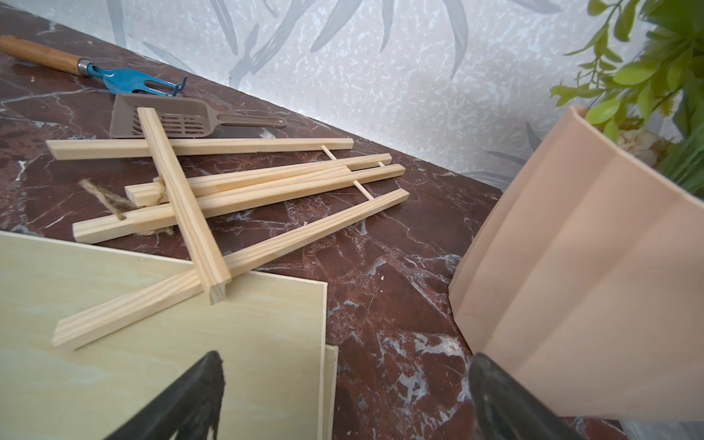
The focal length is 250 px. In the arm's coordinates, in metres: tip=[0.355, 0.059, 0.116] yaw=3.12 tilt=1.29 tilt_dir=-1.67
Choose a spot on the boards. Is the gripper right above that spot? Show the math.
Boards: pixel (114, 361)
Spot straight below the gripper: (307, 418)
Error right in the picture: about -0.119 m
Error up in the picture: about 0.018 m
Picture right, in the arm's axes = (cos(yaw), sin(yaw)) = (cos(3.12), sin(3.12)) = (-1.000, 0.022)
Picture up, in the arm's axes = (-sin(yaw), cos(yaw)) = (-0.022, -1.000)
Move = error right * picture right + error up * picture up = -0.119 * (-1.000, 0.022) + 0.018 * (-0.022, -1.000) = (0.119, -0.021) m
Target = tip + move = (0.355, 0.059) + (0.119, -0.021) = (0.474, 0.038) m
Distance to move = sqrt(0.119^2 + (-0.021)^2) = 0.121 m
Lined up (within 0.02 m)? 0.121 >= 0.02, so no
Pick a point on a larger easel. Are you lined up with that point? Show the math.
Larger easel: pixel (267, 190)
Spot straight below the gripper: (307, 418)
Error right in the picture: about -0.068 m
Error up in the picture: about 0.181 m
Picture right, in the arm's axes = (cos(yaw), sin(yaw)) = (cos(3.12), sin(3.12)) = (-1.000, 0.022)
Picture up, in the arm's axes = (-sin(yaw), cos(yaw)) = (-0.022, -1.000)
Move = error right * picture right + error up * picture up = -0.068 * (-1.000, 0.022) + 0.181 * (-0.022, -1.000) = (0.064, -0.182) m
Target = tip + move = (0.355, 0.059) + (0.064, -0.182) = (0.419, -0.123) m
Distance to move = sqrt(0.064^2 + (-0.182)^2) = 0.193 m
Lined up (within 0.02 m)? 0.193 >= 0.02, so no
